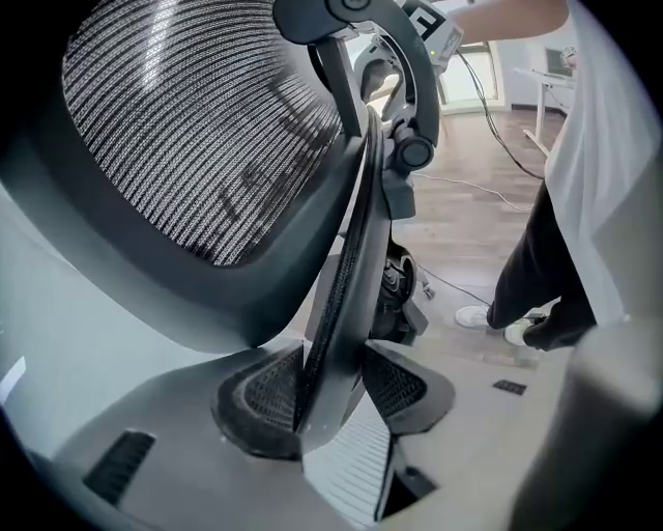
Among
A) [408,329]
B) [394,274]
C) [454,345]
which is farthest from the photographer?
[454,345]

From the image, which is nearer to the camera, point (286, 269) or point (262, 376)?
point (262, 376)

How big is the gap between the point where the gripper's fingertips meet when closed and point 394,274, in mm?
260

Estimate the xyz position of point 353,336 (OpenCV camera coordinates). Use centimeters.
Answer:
(1.7, 4.8, 10.2)

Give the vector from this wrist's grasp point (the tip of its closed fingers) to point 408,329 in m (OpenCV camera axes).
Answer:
(0.227, 0.132, 0.307)

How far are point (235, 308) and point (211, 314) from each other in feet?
0.047

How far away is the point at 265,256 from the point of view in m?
0.092

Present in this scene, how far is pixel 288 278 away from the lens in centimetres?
10.0

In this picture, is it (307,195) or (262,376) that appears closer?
(262,376)

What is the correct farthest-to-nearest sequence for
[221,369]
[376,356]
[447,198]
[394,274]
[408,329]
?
[447,198] → [408,329] → [394,274] → [376,356] → [221,369]

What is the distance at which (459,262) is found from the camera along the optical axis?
896 mm

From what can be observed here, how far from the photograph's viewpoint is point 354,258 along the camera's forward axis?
0.103m

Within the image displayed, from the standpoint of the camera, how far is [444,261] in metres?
0.955

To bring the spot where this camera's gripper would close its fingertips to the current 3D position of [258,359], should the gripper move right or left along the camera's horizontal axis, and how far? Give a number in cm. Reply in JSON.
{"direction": "left", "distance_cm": 4.7}

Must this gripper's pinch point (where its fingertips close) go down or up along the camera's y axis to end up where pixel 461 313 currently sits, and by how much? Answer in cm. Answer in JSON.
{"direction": "down", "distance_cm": 23.0}

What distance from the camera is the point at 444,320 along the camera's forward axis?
0.804m

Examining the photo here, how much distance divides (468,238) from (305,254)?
131.6 centimetres

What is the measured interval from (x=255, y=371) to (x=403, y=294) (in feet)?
1.178

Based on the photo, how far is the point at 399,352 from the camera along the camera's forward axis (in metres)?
0.086

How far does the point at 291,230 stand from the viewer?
3.87 inches

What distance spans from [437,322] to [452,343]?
0.159m

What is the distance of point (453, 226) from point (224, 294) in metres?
1.394

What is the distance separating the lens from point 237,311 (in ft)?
0.277

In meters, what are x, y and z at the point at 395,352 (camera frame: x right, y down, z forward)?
(0.041, 0.054, 0.087)

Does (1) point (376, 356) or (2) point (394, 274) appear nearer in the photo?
(1) point (376, 356)

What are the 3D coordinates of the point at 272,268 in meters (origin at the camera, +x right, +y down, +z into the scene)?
(-0.035, 0.001, 0.094)
